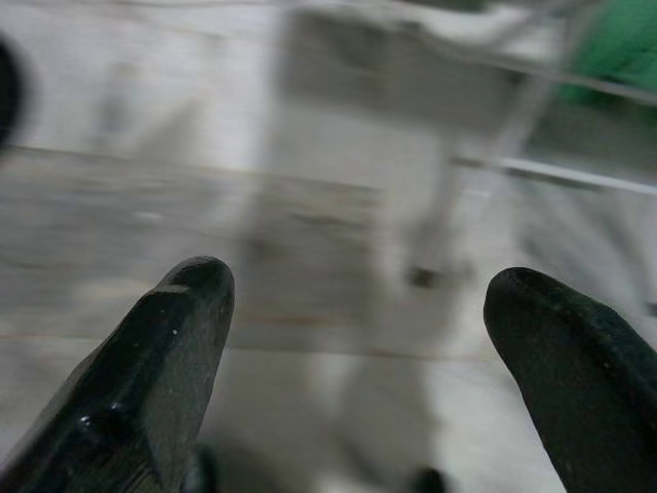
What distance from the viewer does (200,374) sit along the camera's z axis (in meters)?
0.079

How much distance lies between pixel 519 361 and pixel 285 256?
2.303 ft

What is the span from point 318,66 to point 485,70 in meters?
0.390

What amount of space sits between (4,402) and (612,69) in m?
1.247

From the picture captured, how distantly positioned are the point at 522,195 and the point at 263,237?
541 millimetres

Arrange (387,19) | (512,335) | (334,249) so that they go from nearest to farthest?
(512,335), (334,249), (387,19)

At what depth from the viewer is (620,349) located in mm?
63

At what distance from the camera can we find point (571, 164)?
91.6 centimetres

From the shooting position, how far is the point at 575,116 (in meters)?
0.966

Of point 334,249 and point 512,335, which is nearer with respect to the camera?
point 512,335

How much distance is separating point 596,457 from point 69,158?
3.026 feet

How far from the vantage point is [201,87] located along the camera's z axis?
0.827 metres

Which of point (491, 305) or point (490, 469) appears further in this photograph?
point (490, 469)

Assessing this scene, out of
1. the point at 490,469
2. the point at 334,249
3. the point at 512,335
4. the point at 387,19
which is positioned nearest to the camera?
the point at 512,335

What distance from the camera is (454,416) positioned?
2.217 feet

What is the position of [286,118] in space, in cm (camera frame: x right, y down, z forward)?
(-9.3, -26.1, 83.7)

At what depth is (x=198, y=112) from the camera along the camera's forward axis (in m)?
0.816

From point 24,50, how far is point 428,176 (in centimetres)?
84.0

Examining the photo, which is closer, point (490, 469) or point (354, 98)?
point (490, 469)

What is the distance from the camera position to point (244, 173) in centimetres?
80.6

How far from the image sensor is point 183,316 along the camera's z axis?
0.069m

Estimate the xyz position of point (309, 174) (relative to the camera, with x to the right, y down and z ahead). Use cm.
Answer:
(-4.6, -14.5, 82.1)

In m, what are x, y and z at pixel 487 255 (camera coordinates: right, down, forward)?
(0.300, 0.014, 0.806)
